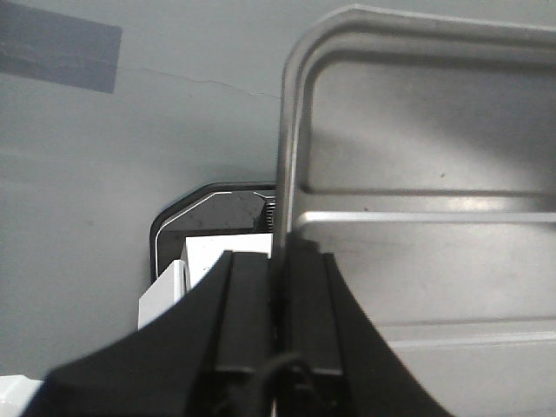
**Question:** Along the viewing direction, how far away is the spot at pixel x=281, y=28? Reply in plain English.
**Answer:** It's about 1.214 m away.

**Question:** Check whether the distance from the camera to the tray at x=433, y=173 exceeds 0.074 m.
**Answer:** yep

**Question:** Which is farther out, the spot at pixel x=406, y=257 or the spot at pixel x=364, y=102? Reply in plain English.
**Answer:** Looks like the spot at pixel x=406, y=257.

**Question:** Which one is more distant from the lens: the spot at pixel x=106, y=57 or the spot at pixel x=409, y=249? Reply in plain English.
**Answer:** The spot at pixel x=106, y=57 is further away.

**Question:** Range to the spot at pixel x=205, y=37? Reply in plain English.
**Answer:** That's 0.992 m.

